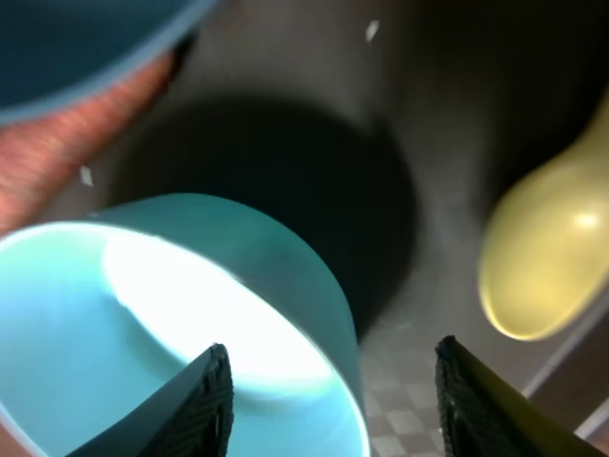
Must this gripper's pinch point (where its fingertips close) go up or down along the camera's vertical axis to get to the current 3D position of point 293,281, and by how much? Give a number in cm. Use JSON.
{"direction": "up", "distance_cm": 2.1}

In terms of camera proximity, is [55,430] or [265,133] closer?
[265,133]

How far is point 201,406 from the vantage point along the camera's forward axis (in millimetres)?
74

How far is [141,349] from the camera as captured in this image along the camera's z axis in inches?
6.70

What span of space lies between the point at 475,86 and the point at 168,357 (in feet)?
0.50

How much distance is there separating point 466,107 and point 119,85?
89 millimetres

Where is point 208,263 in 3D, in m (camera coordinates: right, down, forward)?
(-0.021, 0.008, 0.093)

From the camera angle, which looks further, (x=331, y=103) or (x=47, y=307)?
(x=47, y=307)

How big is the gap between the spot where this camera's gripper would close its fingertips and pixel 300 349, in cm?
5.9

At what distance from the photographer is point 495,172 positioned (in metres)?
0.11

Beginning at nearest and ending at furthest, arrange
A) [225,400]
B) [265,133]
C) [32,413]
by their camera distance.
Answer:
[225,400] < [265,133] < [32,413]

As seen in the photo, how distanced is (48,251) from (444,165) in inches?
4.65

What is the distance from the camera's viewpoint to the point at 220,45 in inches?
4.38

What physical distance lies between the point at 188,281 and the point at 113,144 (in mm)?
52

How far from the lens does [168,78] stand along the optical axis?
0.12 metres

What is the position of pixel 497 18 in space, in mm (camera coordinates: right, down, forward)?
(45, -49, 92)

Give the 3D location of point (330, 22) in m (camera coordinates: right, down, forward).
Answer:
(0.007, -0.051, 0.102)

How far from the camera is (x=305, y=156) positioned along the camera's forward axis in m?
0.12

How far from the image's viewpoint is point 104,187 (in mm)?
143

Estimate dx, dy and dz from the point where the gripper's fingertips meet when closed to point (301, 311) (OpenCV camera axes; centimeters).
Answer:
(-0.5, -1.4, 0.5)

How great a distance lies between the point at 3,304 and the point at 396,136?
123 millimetres

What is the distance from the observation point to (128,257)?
0.15 m

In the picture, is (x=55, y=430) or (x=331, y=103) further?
(x=55, y=430)

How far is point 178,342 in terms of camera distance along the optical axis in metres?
0.17

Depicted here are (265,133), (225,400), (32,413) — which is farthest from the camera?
(32,413)

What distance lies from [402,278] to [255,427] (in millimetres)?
88

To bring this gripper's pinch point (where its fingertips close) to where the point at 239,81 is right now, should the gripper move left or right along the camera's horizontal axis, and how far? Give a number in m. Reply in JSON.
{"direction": "left", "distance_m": 0.023}
